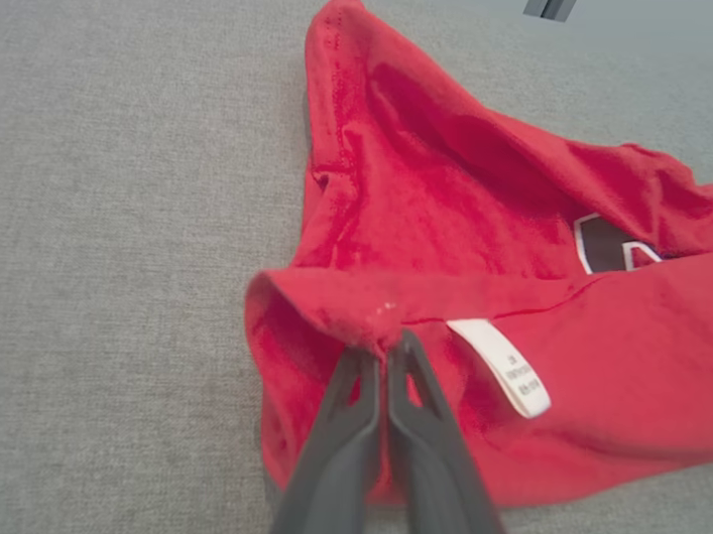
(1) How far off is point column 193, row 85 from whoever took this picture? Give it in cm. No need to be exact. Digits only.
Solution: 25
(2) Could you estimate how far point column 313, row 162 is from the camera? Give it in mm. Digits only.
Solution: 219
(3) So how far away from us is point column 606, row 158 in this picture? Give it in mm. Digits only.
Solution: 209
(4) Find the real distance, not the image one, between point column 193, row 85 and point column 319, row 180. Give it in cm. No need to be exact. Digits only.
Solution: 9
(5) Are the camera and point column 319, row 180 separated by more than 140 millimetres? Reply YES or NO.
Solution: YES
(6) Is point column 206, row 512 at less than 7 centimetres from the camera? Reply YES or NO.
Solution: NO
